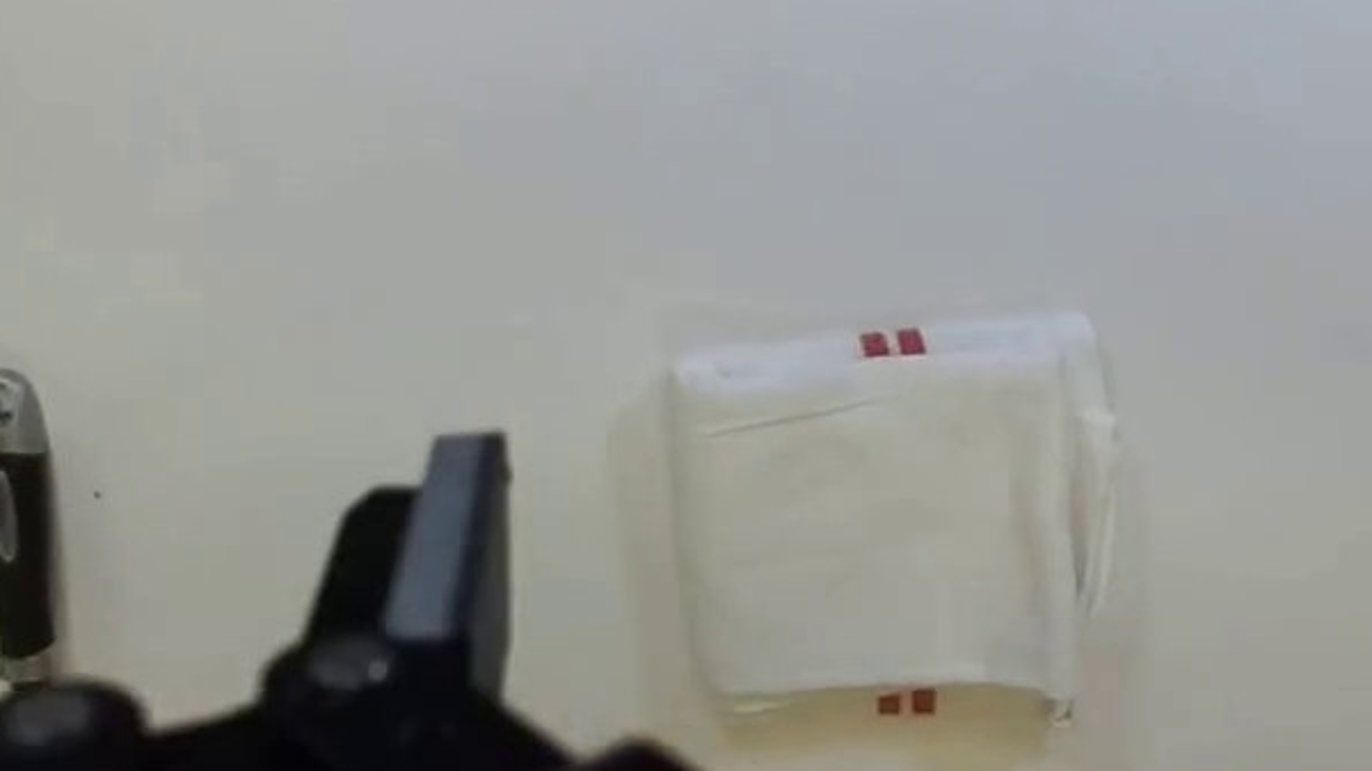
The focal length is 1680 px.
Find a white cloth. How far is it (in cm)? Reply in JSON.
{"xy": [890, 481], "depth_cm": 68.6}
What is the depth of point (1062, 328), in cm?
67.8
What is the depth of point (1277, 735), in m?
0.726
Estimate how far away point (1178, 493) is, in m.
0.699
